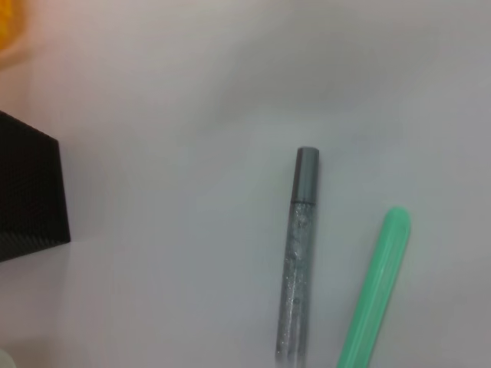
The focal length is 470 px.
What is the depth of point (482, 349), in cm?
22.6
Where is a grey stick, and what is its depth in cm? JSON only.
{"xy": [299, 253], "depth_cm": 24.3}
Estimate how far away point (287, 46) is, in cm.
28.9
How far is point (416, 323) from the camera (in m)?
0.235
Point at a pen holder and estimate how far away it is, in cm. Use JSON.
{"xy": [28, 192], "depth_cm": 26.3}
